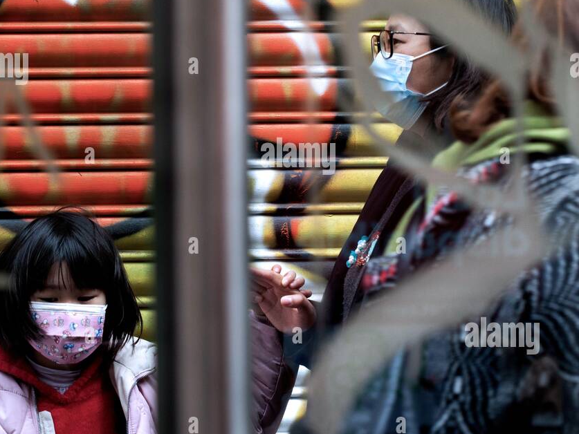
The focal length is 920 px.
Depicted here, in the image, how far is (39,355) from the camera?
2.15m

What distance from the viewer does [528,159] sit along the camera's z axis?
2025mm

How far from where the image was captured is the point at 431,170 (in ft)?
6.78

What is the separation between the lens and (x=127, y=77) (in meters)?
2.14

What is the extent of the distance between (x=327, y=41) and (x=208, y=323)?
70cm

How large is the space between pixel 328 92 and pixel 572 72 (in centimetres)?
54

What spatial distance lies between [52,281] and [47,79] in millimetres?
471

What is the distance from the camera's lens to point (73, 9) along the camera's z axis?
2163mm

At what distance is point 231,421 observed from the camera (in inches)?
78.6

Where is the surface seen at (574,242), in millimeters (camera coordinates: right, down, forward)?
(612, 56, 1978)

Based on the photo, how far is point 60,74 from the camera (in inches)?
84.7

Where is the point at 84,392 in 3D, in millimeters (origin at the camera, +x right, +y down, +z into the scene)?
(-475, 405, 2153)

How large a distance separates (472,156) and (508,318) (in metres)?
0.37

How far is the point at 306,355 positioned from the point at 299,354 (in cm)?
2

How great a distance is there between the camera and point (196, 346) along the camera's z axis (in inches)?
77.3

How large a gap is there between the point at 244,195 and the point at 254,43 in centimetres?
35

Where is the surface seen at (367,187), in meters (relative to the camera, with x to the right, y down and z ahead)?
(0.18, -0.07, 2.13)

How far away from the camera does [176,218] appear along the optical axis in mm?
2015
